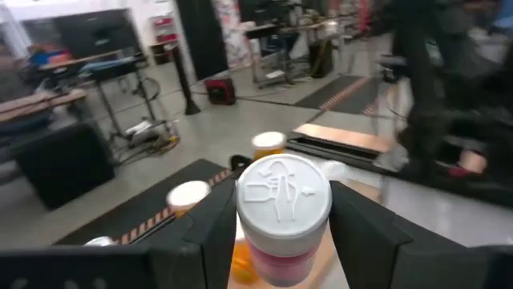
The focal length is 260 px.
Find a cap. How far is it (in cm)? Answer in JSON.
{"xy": [282, 200], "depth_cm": 10.1}
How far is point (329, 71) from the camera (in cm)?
424.2
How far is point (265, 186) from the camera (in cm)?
10.5
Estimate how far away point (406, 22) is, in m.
0.46
